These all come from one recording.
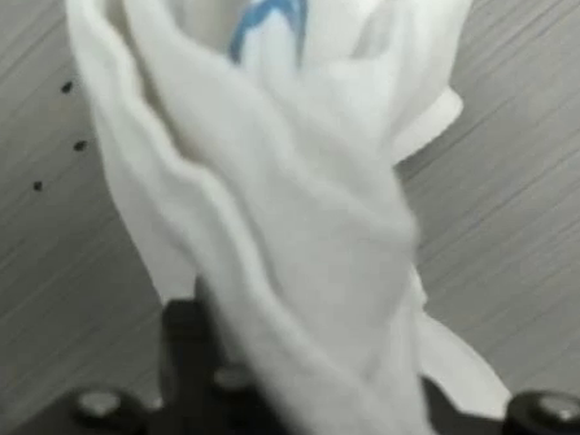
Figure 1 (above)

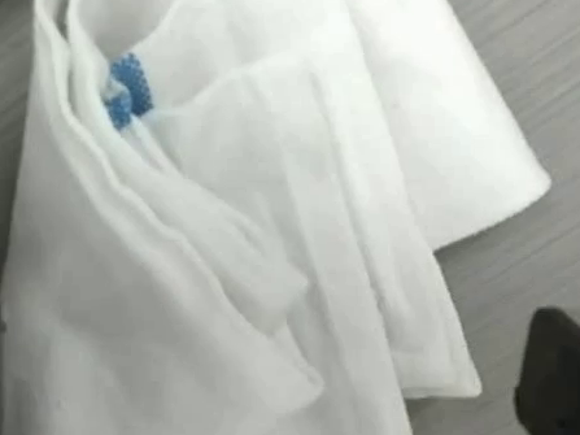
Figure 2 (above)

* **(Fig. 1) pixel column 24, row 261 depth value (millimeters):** 278
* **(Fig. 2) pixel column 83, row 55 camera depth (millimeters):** 237
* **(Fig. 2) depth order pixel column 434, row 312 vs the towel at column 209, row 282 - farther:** pixel column 434, row 312
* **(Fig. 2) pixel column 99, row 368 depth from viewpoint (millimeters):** 251
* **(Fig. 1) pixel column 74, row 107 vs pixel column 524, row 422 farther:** pixel column 74, row 107
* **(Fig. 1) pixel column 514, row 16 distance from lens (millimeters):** 270
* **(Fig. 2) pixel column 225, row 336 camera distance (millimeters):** 242
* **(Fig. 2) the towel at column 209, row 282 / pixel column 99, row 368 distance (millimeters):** 40
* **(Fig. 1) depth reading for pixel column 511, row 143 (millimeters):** 283
